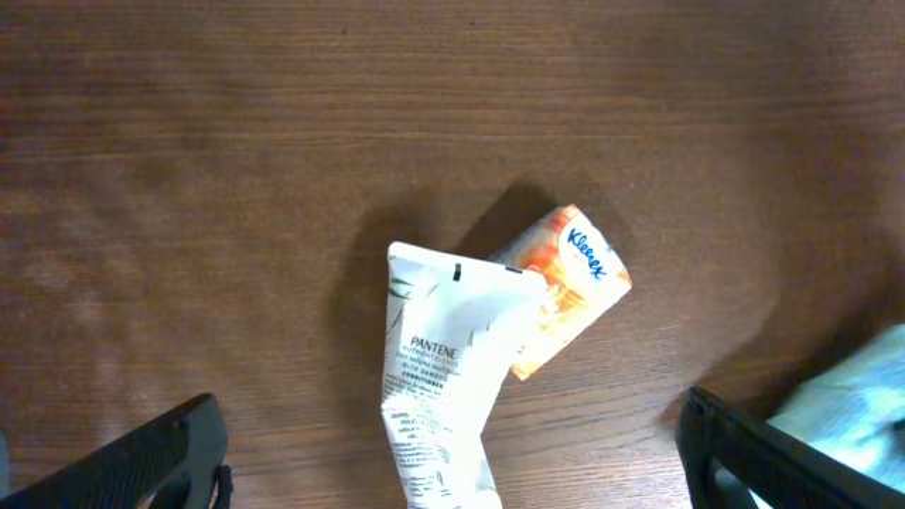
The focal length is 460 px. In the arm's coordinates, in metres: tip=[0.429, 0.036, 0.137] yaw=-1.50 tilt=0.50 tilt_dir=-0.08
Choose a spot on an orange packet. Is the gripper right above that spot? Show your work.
Orange packet: at (563, 249)
Spot straight below the gripper: (431, 342)
Gap right in the image ≈ 0.062 m
Gap up in the image ≈ 0.042 m
Image right, in the arm's axes = (cos(yaw), sin(yaw)) = (cos(-1.50), sin(-1.50)) = (0.071, -0.997)
Image up, in the arm's axes = (-sin(yaw), cos(yaw)) = (0.997, 0.071)
Move = gap right × image right + gap up × image up = 0.062 × (0.071, -0.997) + 0.042 × (0.997, 0.071) = (0.046, -0.059) m
New position = tip + move = (0.429, 0.036) + (0.046, -0.059) = (0.475, -0.023) m
Distance to move = √(0.046² + (-0.059)²) = 0.075 m
Lined up (within 0.02 m)? 0.075 ≥ 0.02, so no
